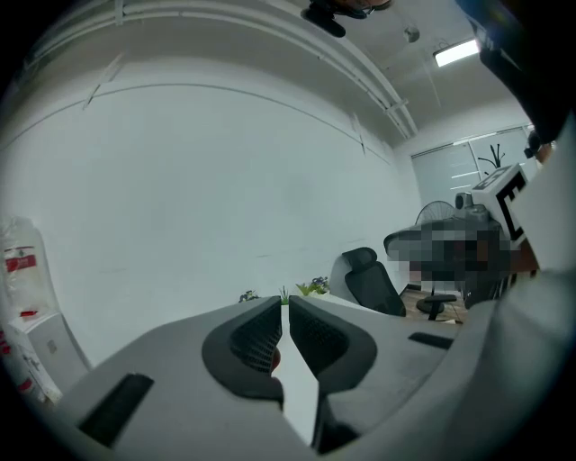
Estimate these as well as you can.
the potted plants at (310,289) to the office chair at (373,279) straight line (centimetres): 49.7
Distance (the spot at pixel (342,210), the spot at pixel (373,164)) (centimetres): 94.4
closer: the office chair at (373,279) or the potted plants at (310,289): potted plants
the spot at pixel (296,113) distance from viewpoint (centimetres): 87.3
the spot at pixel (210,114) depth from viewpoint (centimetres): 57.4
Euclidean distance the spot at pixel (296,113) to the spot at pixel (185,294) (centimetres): 137.0
